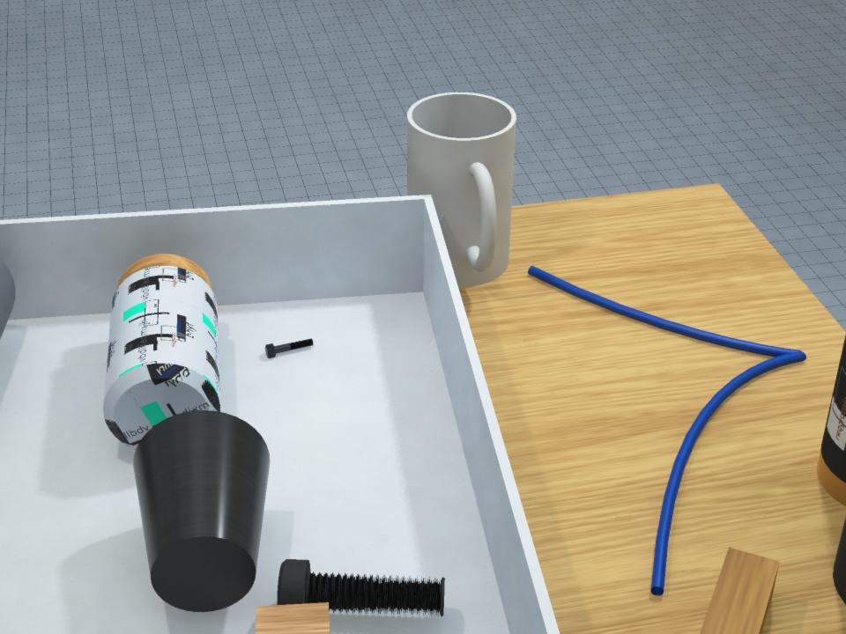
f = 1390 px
For the mug at column 465, row 177 and the jar at column 160, row 346, whose distance to the camera is larger? Use a full sentence.
Answer:
As for the mug at column 465, row 177 and the jar at column 160, row 346, the farther away is the mug.
Relative to the camera, is point column 70, row 393 nearer than point column 692, row 122?
Answer:
Yes
Figure out the depth difference between point column 416, row 61 and the closer bolt at column 286, row 347
Use a full sentence.
Answer:
Subtracting the depth of the bolt at column 286, row 347 from that of point column 416, row 61 gives 193.8 centimeters.
If I'm looking through this camera, how far away is point column 682, row 111? Use a full sentence.
Answer:
In this image, the depth of point column 682, row 111 is roughly 263.4 centimeters.
